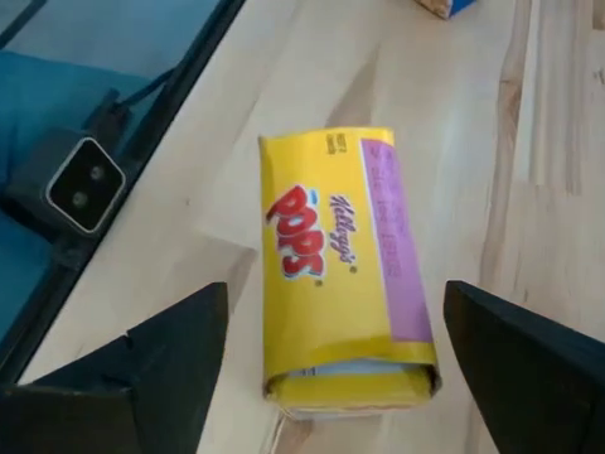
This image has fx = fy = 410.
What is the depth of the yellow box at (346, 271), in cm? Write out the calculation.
True size: about 3.7 cm
Endpoints: (264, 277), (417, 266)
Apparent size = sqrt((417 - 264)^2 + (277 - 266)^2) = 153 px
Distance from the camera = focal length * true size / apparent size = 410 * 3.7 / 153 = 9.9 cm
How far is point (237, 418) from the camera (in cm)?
20.0
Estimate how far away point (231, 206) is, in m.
0.257
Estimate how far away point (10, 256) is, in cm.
44.2
